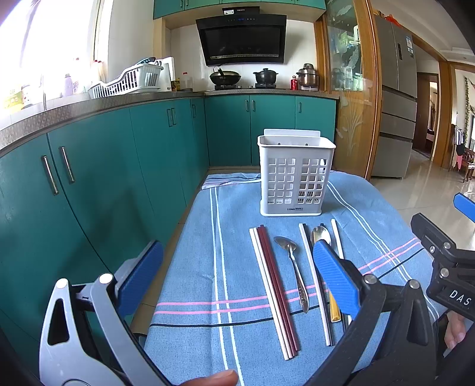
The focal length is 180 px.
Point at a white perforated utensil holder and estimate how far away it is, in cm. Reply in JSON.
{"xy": [295, 178], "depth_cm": 33.8}
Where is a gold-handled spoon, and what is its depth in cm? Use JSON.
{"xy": [321, 235], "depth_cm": 29.7}
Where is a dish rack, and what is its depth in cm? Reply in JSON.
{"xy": [128, 80], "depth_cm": 66.7}
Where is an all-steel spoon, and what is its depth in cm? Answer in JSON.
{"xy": [292, 267], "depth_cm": 26.6}
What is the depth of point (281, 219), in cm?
38.0
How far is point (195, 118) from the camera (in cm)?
130.8
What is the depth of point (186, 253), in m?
0.302
